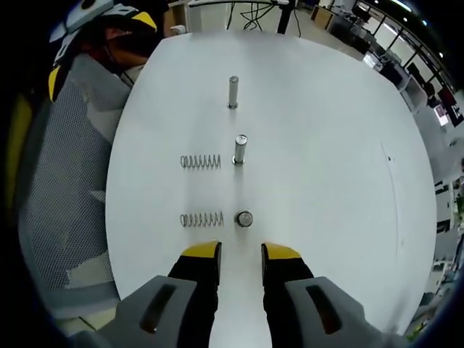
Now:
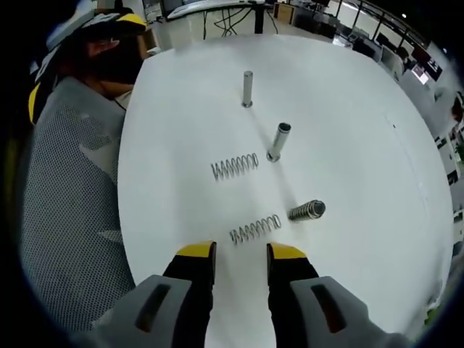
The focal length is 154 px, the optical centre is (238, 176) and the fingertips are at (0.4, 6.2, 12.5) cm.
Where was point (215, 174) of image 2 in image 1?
[183, 166]
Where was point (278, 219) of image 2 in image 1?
[222, 217]
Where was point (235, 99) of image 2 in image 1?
[223, 98]
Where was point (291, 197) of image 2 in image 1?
[243, 201]
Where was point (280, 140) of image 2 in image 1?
[238, 150]
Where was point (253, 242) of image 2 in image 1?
[199, 229]
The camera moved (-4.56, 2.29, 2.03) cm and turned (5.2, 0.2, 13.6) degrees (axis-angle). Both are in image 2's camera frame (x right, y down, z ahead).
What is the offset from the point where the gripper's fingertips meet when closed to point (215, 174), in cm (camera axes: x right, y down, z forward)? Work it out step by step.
Same point in image 1: (183, 166)
Lens distortion: too large to triangulate
Depth by eye ≈ 17.6 cm
Right of the camera = (x - centre x) × depth / focal length = (215 - 238) × 17.6 / 154 = -2.6 cm
Down from the camera = (y - centre y) × depth / focal length = (174 - 176) × 17.6 / 154 = -0.2 cm
From the fingertips = (right, down, depth) - fingertips = (-2.6, -0.2, 17.6) - (0.4, 6.2, 12.5) = (-3.0, -6.4, 5.1) cm
Would the fingertips close on that exact spot? no
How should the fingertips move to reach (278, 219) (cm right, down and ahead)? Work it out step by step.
Same point in image 1: (222, 217)
Lens distortion: small
Without the rotation = (222, 217) rotated by (-5.2, -0.2, -13.6) degrees = (233, 235)
Parallax in x = 233 - 278 = -45 px
Pixels from centre = 233 - 238 = -5 px
Depth = (focal length × move right - pixels from centre × move ahead) / parallax = (154 × (-4.56) - (-5) × 2.03) / (-45) = (-702.24 - (-10.15)) / (-45) = -692.09 / (-45) = 15.4 cm
Right of the camera ≈ 4.3 cm
Down from the camera ≈ 4.5 cm
From the fingertips = (right, down, depth) - fingertips = (4.3, 4.5, 15.4) - (0.4, 6.2, 12.5) = (3.9, -1.7, 2.9) cm
Would the fingertips close on that exact spot? no
